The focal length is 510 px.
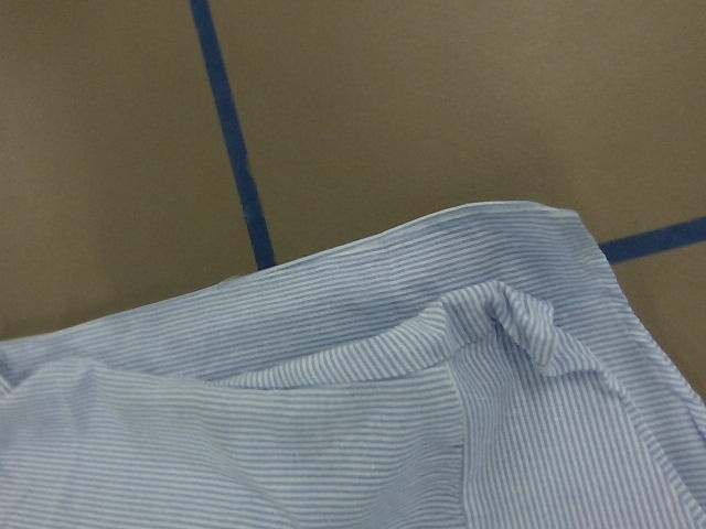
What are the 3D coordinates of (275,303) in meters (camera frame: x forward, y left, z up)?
(0.233, 0.036, -0.019)

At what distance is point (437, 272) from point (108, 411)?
165 mm

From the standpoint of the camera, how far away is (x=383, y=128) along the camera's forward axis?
238mm

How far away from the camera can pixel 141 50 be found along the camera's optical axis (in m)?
0.266

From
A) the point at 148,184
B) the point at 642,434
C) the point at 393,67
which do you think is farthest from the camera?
the point at 148,184

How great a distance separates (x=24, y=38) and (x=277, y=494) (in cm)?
27.6

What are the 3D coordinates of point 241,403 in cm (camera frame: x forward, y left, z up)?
(22.0, 4.9, -6.1)

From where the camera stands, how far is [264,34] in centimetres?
25.3

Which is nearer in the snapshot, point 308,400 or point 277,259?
point 308,400

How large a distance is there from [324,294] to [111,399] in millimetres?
112

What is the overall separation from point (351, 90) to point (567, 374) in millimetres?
158

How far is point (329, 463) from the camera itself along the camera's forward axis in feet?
0.688

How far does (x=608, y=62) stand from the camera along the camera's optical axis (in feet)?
0.724

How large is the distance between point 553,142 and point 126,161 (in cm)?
20.8

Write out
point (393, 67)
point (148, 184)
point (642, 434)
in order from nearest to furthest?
point (642, 434)
point (393, 67)
point (148, 184)

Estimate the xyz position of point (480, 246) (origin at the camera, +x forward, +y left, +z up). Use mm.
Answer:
(216, -53, 7)

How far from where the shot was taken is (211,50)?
0.848 feet

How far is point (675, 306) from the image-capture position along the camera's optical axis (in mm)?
208

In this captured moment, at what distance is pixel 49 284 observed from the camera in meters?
0.266

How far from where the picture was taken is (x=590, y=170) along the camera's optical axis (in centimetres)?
21.8

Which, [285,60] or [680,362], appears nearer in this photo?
[680,362]

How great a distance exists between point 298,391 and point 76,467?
11.7 centimetres
